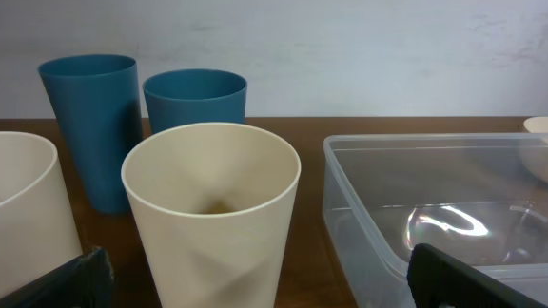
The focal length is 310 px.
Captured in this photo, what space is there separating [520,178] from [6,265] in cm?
51.5

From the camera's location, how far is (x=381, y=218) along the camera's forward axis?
1.248ft

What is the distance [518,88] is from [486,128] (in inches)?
5.79

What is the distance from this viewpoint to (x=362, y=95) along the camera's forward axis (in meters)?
0.661

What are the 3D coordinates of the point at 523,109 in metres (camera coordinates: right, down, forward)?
(0.591, -0.105, 0.741)

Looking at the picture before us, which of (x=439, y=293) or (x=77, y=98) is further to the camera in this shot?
(x=77, y=98)

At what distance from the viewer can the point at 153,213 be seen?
135mm

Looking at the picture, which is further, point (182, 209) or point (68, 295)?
point (182, 209)

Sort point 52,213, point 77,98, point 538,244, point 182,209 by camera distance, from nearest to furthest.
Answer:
point 52,213 < point 182,209 < point 77,98 < point 538,244

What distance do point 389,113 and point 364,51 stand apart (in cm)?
15.7

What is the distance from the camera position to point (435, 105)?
0.699 meters

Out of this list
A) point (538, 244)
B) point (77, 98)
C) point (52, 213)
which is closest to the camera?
point (52, 213)

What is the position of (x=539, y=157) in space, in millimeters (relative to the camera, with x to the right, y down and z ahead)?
(325, 4, 383)

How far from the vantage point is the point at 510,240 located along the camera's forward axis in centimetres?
36.1

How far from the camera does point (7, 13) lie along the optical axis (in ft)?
1.627

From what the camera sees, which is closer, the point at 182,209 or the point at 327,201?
the point at 182,209

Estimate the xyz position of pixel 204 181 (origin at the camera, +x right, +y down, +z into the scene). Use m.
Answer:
(-0.048, 0.019, 0.211)

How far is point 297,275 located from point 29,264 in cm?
22.0

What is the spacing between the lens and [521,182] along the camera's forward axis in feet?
1.315

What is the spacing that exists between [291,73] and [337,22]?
0.126 meters

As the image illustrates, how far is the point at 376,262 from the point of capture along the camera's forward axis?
23.2cm

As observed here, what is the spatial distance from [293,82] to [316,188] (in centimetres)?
27.2

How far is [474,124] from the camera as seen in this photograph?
68.5 cm
